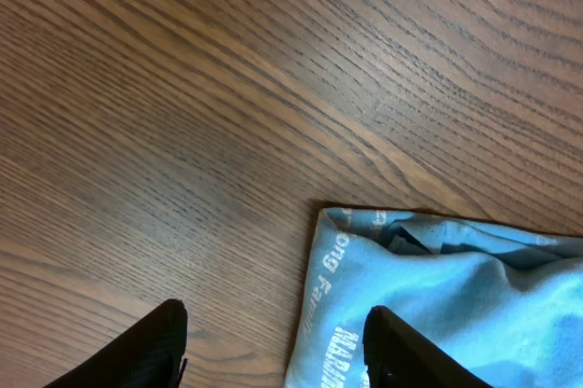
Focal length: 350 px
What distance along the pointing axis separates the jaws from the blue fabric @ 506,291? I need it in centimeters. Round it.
8 centimeters.

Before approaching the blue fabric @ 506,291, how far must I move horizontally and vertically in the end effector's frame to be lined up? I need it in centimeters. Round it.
Right by 13 centimeters, then down by 6 centimeters.

